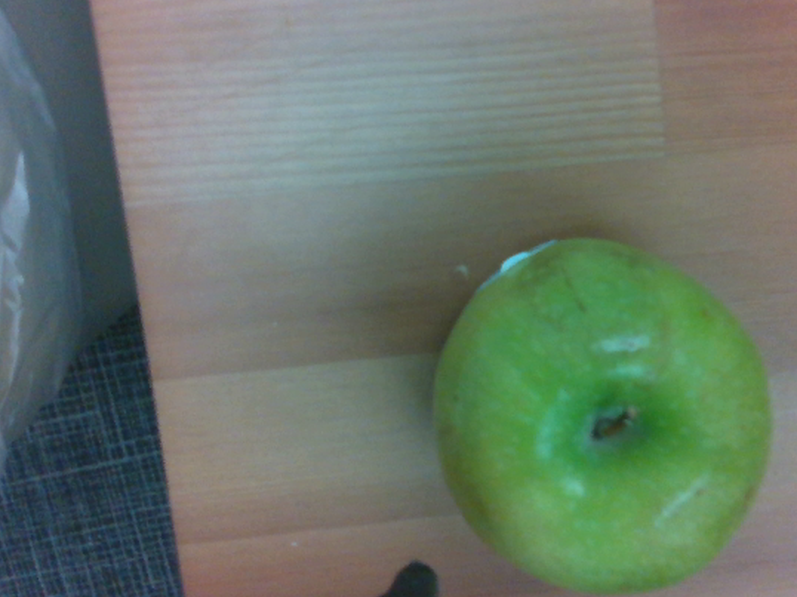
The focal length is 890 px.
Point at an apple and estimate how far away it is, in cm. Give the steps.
Pixel: (605, 403)
Edge pixels: (446, 342), (753, 496)
Apparent span = √((753 - 446)² + (496 - 342)²) = 343 px
Actual span ≈ 6.9 cm
Distance from the camera = focal length · actual span / apparent span = 890 · 6.9 / 343 = 17.9 cm
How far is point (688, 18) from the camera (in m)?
0.208
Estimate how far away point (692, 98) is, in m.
0.209
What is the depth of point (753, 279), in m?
0.216
